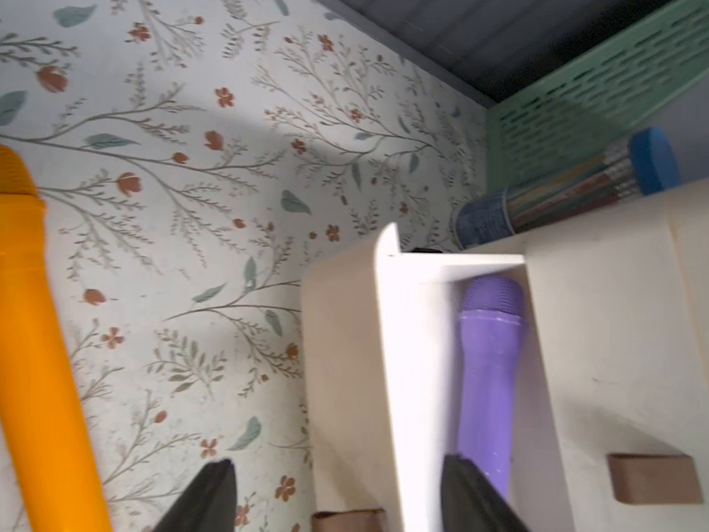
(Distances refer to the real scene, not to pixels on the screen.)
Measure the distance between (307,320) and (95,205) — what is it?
0.154 meters

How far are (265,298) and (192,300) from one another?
56 millimetres

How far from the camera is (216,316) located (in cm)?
27.6

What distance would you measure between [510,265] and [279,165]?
203 millimetres

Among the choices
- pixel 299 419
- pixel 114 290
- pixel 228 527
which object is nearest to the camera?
pixel 228 527

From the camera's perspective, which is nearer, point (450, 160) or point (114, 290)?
point (114, 290)

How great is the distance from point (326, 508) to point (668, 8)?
0.557 metres

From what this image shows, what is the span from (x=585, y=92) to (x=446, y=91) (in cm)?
16.3

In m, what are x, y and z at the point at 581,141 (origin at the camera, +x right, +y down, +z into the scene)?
(0.262, -0.136, 0.460)

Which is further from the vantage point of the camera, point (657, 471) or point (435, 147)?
point (435, 147)

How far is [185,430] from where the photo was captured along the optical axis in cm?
24.9

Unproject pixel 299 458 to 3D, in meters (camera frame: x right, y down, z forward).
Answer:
(-0.043, 0.139, 0.297)

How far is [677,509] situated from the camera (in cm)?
20.1

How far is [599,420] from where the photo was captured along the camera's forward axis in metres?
0.227

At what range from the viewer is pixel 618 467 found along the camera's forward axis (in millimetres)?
205

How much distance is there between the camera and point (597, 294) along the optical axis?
0.228m

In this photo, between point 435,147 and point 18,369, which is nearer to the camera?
point 18,369

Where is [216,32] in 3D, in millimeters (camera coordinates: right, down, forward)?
(-118, -186, 319)

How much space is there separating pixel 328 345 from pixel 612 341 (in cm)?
15.8

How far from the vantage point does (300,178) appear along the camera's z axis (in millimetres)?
347

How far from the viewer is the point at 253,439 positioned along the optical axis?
27.7 centimetres

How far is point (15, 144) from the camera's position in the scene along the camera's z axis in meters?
0.218

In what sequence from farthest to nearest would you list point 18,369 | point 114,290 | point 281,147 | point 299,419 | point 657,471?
1. point 281,147
2. point 299,419
3. point 114,290
4. point 657,471
5. point 18,369
